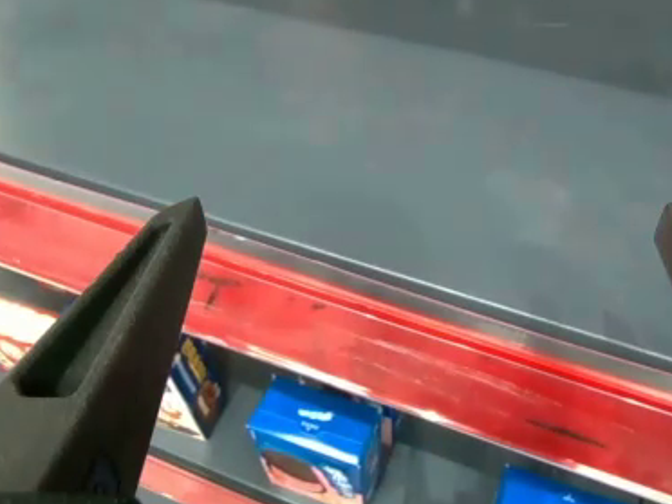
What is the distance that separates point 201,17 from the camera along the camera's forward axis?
29.3cm

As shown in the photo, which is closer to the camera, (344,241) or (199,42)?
(344,241)

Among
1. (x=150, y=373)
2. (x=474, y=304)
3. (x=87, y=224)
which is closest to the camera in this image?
(x=150, y=373)

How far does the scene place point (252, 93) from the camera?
0.847 ft

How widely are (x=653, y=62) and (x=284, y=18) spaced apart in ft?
0.57

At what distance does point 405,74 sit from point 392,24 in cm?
3.8

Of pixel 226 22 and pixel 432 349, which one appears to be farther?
pixel 226 22

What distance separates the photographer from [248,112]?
25.1cm

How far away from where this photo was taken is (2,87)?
0.27 metres

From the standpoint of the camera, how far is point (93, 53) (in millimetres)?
280

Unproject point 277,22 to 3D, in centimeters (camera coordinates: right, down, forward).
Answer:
(-2.8, -11.1, 28.8)

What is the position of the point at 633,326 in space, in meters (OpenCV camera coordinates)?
(0.095, 0.024, 0.185)

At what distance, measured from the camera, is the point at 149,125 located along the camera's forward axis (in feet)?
0.82

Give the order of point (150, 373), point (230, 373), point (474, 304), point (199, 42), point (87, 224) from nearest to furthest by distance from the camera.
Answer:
point (150, 373) → point (474, 304) → point (87, 224) → point (199, 42) → point (230, 373)

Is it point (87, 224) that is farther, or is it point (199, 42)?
point (199, 42)

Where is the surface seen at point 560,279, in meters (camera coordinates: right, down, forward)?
(0.076, 0.009, 0.197)

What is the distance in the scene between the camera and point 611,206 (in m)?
0.21

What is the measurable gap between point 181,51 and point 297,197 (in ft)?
0.35

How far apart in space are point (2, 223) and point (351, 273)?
146 millimetres

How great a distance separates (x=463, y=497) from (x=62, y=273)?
1.332 feet

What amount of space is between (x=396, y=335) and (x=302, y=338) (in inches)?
1.43

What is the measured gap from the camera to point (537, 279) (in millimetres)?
197

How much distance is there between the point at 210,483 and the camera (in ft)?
1.83
